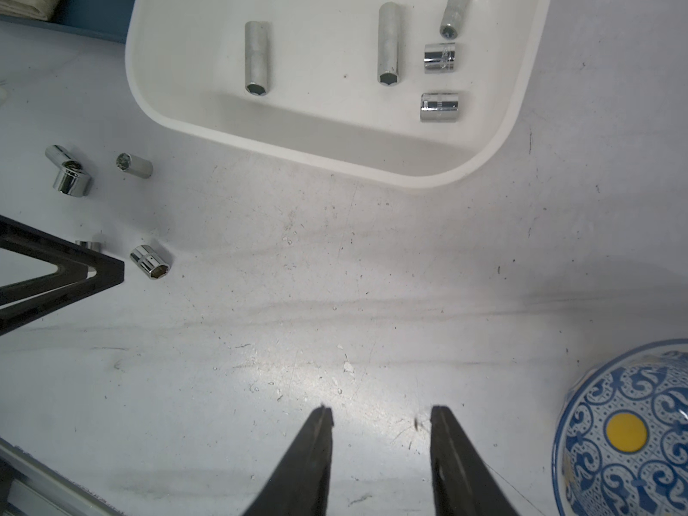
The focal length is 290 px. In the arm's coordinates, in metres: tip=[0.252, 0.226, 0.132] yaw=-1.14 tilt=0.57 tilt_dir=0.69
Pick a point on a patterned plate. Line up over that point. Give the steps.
Patterned plate: at (680, 434)
Where the gripper would land: (410, 347)
Offset right in the picture ≈ 0.161 m
Offset up in the picture ≈ -0.038 m
Picture right, in the arm's axes = (cos(yaw), sin(yaw)) = (cos(-1.14), sin(-1.14)) = (0.418, -0.909)
Picture up, in the arm's axes = (-sin(yaw), cos(yaw)) = (0.909, 0.418)
Move = offset right × picture right + offset up × picture up = 0.161 × (0.418, -0.909) + (-0.038) × (0.909, 0.418) = (0.033, -0.162) m
New position = tip + move = (0.252, 0.226) + (0.033, -0.162) = (0.285, 0.064) m
Distance to move = √(0.033² + (-0.162)²) = 0.165 m
Lined up before the move (within 0.02 m)? 0.165 ≥ 0.02, so no
